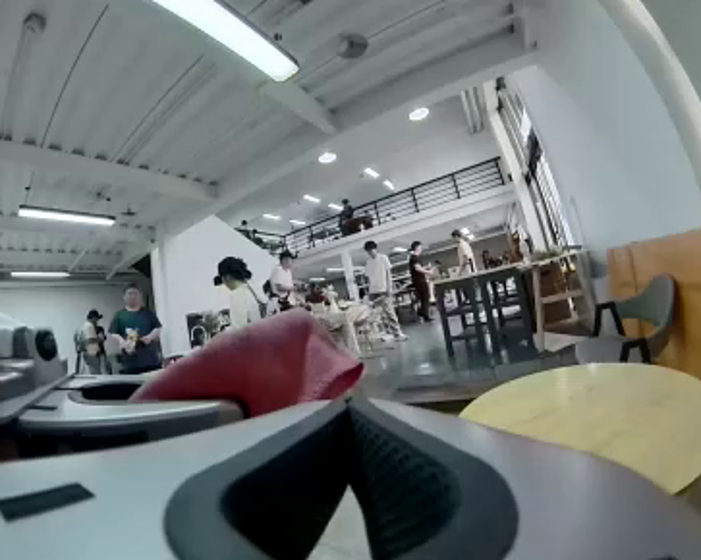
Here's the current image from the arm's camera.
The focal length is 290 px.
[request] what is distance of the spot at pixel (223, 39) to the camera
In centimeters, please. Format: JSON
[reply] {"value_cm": 123.6}
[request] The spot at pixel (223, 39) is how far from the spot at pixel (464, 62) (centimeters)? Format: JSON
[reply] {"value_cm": 200.7}
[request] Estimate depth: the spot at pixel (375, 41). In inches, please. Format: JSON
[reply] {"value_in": 72.7}
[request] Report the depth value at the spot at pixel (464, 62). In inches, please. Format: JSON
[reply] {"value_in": 80.7}
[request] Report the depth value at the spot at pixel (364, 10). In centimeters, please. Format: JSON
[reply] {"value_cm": 153.4}
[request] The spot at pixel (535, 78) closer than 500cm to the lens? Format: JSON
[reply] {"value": true}
